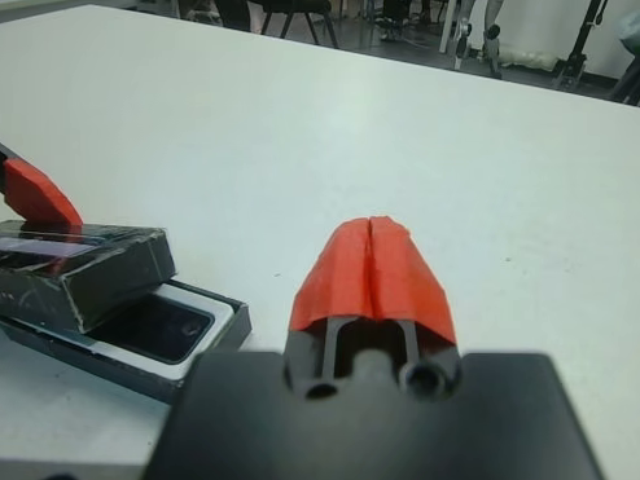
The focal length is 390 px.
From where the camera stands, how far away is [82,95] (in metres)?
0.464

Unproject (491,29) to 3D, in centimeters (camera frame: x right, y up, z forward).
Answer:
(129.9, 160.1, 287.9)

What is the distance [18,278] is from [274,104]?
13.59 inches

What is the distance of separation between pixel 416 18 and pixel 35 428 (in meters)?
4.222

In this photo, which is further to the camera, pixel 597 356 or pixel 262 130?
pixel 262 130

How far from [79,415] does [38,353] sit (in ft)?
0.152

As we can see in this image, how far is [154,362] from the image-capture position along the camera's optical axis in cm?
16.9

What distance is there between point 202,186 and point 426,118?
0.859 feet

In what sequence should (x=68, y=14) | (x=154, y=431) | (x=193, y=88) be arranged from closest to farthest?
(x=154, y=431) → (x=193, y=88) → (x=68, y=14)

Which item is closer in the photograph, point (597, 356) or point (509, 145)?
point (597, 356)

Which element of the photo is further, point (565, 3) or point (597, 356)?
point (565, 3)

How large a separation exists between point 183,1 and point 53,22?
10.543 feet

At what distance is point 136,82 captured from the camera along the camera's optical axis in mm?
497

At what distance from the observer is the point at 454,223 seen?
28.2 centimetres

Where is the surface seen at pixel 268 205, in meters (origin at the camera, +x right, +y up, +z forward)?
(-0.038, 0.026, 0.300)

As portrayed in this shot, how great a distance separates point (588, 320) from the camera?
0.208 meters

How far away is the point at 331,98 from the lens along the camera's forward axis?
1.554ft

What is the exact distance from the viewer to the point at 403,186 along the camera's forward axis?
1.052ft

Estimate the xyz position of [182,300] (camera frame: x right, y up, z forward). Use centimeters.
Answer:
(-6.6, -3.0, 19.6)

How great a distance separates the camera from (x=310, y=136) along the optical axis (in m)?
0.392

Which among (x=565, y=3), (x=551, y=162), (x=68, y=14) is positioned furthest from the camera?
(x=565, y=3)

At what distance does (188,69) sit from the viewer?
0.541 m

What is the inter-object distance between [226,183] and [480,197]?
0.680 feet
